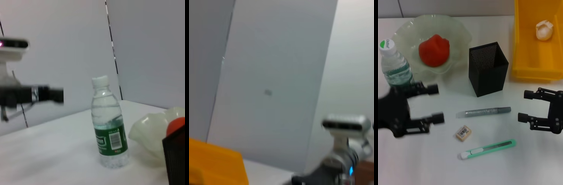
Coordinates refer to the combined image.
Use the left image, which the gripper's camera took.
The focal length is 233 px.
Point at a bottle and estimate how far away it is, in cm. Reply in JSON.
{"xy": [109, 127], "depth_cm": 43.7}
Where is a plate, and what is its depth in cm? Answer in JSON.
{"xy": [150, 131], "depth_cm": 52.0}
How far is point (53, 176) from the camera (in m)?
0.477
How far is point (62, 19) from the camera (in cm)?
86.5
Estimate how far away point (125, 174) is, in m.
0.433
